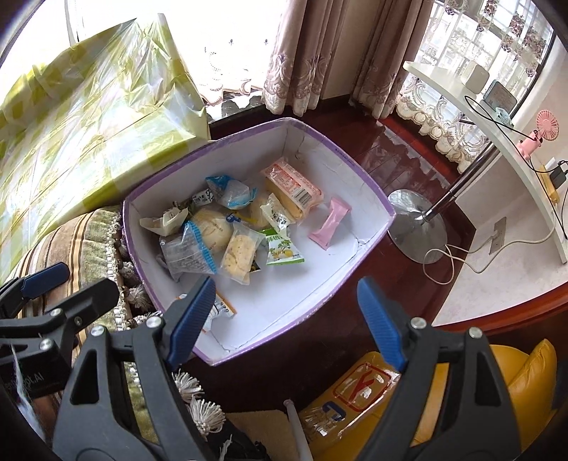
**Is the surface at (121, 234) less than 0.13 m away from where the picture was taken? Write 1 for yes and 0 for no.**
0

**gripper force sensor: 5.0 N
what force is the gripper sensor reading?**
5.0 N

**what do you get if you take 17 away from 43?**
43 minus 17 is 26.

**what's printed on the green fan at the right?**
the little fan at the right is pink, not green, and i can't make out any print on it.

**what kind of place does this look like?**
a room inside a home

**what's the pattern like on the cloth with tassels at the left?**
it has stripes in brown and beige tones.

**how much behind the purple-rimmed box at (373, 199) is the surface at (247, 67)
Round it.**
0.67 m.

